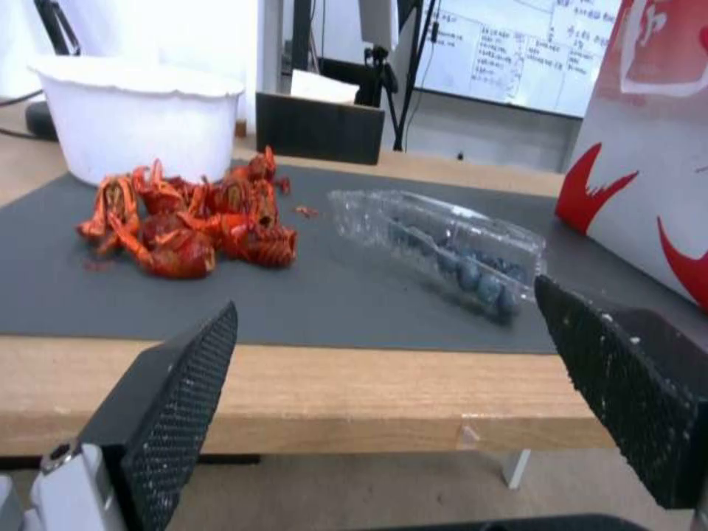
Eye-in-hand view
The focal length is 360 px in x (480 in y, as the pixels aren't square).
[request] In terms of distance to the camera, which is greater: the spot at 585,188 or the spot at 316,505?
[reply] The spot at 316,505.
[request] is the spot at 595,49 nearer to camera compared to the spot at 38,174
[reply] No.
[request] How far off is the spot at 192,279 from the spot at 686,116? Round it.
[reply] 49 centimetres.
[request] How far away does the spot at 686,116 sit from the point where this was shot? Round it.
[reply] 37 centimetres.
